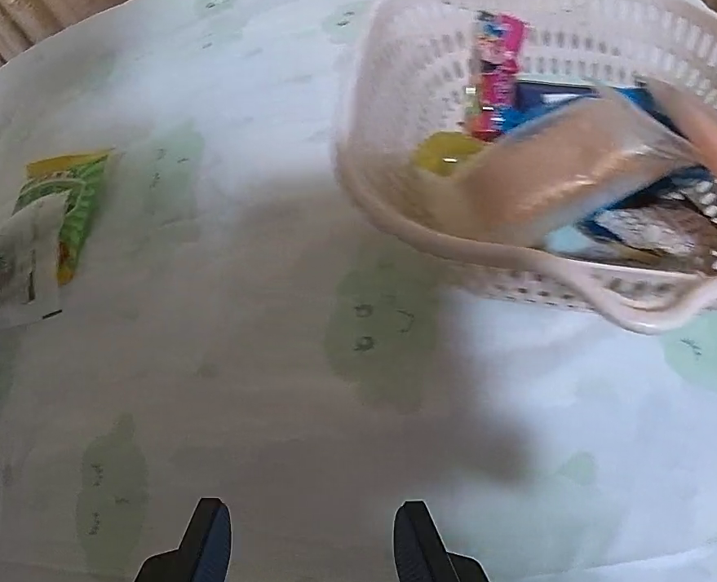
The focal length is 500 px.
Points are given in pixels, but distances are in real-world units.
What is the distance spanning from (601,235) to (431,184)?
0.058m

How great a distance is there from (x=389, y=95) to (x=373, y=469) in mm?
136

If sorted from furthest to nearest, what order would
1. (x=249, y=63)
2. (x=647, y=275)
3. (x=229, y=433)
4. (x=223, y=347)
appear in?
(x=249, y=63), (x=223, y=347), (x=229, y=433), (x=647, y=275)

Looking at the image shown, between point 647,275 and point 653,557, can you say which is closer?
point 647,275

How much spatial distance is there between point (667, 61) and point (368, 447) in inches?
8.67

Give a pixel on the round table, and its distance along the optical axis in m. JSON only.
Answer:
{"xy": [226, 399], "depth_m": 0.191}

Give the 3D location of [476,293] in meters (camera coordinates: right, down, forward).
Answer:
(0.045, 0.000, 0.190)

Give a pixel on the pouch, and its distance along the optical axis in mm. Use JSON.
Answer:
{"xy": [22, 253], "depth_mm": 250}

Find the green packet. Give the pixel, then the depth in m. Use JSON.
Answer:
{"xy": [65, 197], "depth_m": 0.257}

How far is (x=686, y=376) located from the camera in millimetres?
157

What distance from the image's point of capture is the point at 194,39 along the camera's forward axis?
1.157 feet

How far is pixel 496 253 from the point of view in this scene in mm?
115

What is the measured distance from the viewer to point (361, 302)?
0.658ft

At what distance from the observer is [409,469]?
164mm

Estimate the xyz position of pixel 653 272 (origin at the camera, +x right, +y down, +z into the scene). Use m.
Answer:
(0.071, -0.007, 0.107)

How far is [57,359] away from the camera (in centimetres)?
22.4

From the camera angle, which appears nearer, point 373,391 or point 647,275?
point 647,275

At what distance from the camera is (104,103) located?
1.121 ft

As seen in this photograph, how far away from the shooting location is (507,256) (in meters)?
0.114

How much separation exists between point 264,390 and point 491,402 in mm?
86

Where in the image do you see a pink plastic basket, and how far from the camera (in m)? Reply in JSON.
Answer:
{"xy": [616, 303], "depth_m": 0.102}
